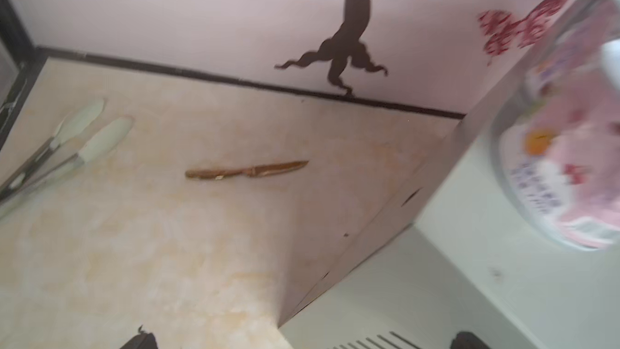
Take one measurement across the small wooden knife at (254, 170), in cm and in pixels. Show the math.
Real size: about 20.3 cm
Endpoints: (185, 176), (303, 167)
Size in pixels = sqrt((303 - 185)^2 + (176 - 167)^2) = 118 px
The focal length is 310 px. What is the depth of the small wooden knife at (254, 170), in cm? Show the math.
Distance from the camera = focal length * real size / size in pixels = 310 * 20.3 / 118 = 53.3 cm
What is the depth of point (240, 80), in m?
0.665
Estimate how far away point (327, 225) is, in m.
0.527
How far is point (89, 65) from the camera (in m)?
0.567
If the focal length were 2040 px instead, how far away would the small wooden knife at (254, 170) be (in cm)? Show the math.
Distance from the camera = focal length * real size / size in pixels = 2040 * 20.3 / 118 = 350.9 cm
